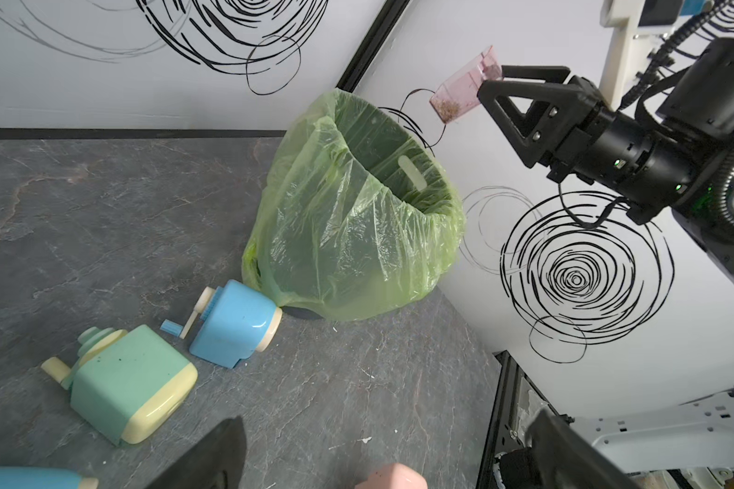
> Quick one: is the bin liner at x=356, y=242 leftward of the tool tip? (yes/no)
Yes
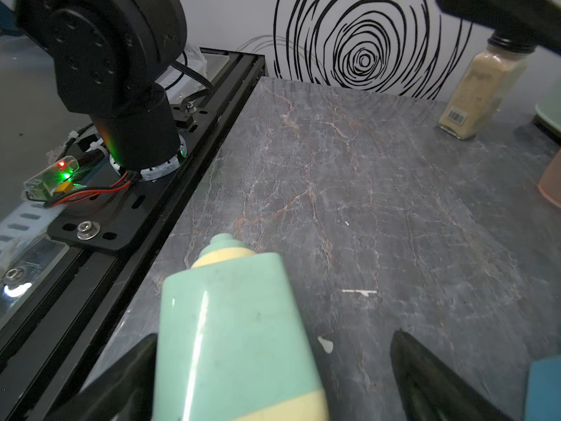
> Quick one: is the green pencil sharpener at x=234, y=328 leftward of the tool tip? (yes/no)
Yes
